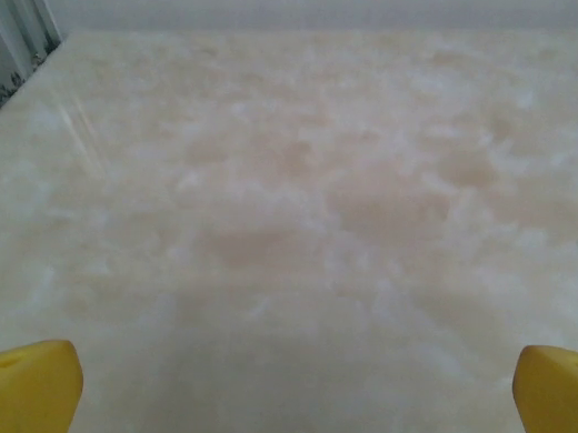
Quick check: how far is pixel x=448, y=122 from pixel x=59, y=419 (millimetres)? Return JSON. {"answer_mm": 296}
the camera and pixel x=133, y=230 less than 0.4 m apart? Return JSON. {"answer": true}
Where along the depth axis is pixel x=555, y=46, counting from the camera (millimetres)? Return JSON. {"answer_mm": 381}
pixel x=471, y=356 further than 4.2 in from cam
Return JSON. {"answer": true}
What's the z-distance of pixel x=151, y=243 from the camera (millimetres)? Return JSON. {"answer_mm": 248}
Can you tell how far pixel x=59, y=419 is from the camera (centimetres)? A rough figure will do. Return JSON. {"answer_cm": 9}
